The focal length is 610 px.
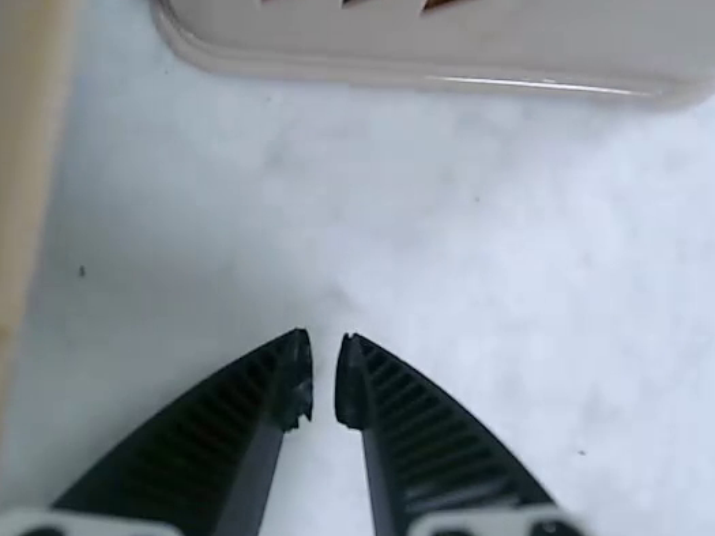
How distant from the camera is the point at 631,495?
0.561 ft

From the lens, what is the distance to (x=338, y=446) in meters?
0.159

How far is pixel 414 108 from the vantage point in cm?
17.3

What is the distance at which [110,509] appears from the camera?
0.083 metres

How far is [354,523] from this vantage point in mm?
159

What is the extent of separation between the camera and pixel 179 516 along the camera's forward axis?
8.2cm
